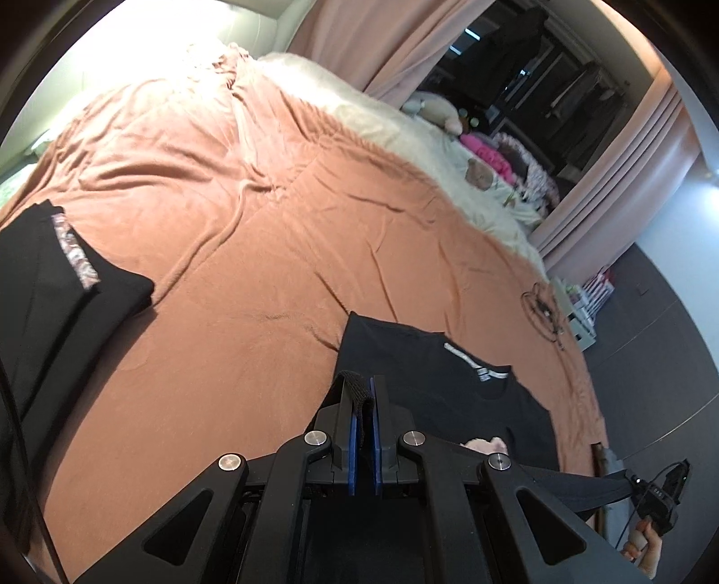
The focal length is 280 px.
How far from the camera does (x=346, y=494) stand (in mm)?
64

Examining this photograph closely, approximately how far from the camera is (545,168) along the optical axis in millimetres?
1895

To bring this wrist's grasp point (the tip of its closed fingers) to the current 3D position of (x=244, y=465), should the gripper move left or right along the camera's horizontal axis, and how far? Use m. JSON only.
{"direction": "left", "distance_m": 0.031}

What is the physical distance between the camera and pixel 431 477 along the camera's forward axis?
2.36 inches

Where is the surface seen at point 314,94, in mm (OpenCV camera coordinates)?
(-151, -737, 715)

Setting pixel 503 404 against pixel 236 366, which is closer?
pixel 236 366

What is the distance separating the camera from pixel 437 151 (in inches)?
41.80

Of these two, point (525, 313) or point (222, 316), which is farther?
point (525, 313)

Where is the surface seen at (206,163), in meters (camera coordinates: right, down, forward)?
(-0.278, -0.268, 0.393)

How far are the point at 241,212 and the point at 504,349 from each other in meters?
0.61

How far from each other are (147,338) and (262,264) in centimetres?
18.8

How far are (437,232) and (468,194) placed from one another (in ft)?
1.61

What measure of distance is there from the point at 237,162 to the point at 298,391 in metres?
0.45

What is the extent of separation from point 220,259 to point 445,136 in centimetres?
151.9

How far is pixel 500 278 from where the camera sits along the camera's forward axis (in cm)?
78.7

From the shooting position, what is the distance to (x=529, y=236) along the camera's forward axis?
1559 millimetres

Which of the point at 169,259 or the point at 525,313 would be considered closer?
the point at 169,259

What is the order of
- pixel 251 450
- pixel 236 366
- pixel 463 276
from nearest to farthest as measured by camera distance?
1. pixel 251 450
2. pixel 236 366
3. pixel 463 276

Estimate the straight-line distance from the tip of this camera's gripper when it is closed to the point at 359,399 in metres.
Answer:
0.03

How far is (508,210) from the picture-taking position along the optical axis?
5.004 ft

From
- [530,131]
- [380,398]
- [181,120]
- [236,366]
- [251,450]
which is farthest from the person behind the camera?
[530,131]

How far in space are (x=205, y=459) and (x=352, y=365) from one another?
198mm

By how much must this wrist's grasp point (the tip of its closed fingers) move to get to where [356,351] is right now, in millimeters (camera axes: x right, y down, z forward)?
(-3, 17, 212)

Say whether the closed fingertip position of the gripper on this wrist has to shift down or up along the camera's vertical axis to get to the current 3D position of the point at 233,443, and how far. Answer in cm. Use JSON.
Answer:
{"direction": "down", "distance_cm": 8.6}

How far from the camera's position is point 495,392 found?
43.8 centimetres

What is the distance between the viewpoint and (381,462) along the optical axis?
2.76 inches

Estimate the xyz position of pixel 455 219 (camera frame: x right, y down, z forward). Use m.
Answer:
(0.326, -0.309, 0.850)
